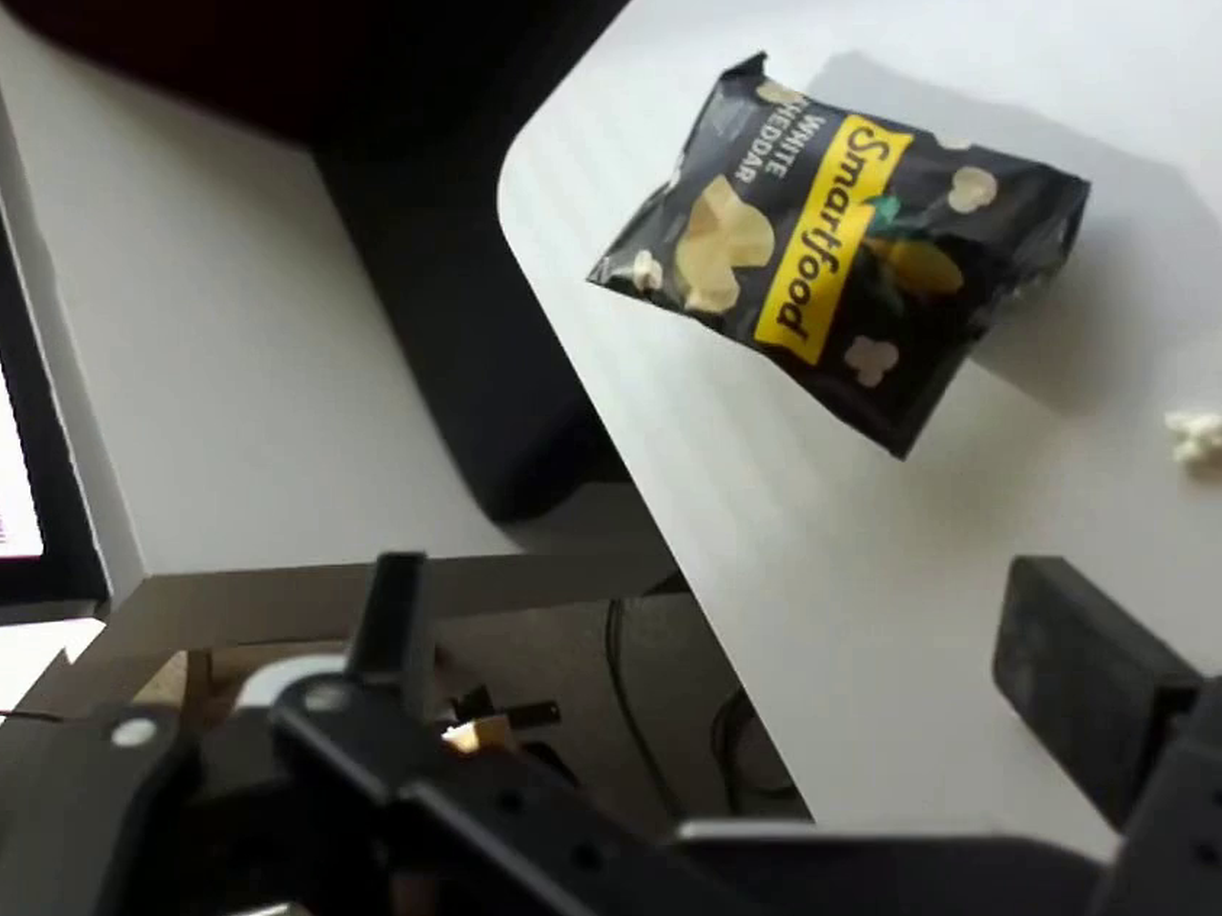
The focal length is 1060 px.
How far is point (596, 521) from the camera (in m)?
1.070
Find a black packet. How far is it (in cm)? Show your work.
Position in the image: (842, 236)
Edges: (774, 360), (908, 126)
Size in pixels = sqrt((908 - 774)**2 + (360 - 126)**2) = 270 px
Physical size ~ 9.8 cm
Depth = focal length * physical size / size in pixels = 1060 * 9.8 / 270 = 38.5 cm
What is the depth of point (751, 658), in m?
0.496
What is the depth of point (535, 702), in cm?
141.3
